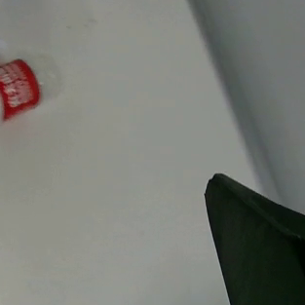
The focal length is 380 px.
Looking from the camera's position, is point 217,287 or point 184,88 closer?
point 217,287

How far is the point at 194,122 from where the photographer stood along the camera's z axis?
0.637m

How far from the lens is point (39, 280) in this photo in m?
0.433

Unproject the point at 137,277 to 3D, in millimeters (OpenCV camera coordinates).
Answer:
(-20, 162, 510)

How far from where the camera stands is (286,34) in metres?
0.666

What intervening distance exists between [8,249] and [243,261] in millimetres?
362

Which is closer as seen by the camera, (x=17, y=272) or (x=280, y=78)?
(x=17, y=272)

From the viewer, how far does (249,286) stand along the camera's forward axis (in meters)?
0.115

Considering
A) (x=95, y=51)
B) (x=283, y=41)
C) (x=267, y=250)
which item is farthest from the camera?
(x=283, y=41)

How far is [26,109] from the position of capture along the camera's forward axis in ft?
1.403

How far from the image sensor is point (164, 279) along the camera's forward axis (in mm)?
535

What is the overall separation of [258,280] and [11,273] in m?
0.370

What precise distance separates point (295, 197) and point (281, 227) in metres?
0.676

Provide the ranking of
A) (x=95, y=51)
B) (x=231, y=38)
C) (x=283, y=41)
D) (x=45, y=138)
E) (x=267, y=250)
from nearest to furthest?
(x=267, y=250) → (x=45, y=138) → (x=95, y=51) → (x=283, y=41) → (x=231, y=38)

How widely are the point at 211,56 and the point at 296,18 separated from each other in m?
0.151

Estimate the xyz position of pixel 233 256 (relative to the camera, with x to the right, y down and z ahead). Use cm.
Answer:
(2.5, 3.2, 12.7)

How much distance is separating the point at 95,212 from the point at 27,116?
149mm

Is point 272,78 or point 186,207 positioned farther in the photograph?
point 272,78

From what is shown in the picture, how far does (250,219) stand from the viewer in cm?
11.3

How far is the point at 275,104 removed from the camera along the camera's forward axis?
28.13 inches

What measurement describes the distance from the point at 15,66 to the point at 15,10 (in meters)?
0.127

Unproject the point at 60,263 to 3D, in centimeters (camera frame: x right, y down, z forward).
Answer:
(-11.0, 13.1, 45.1)

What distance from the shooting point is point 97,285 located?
1.558 feet
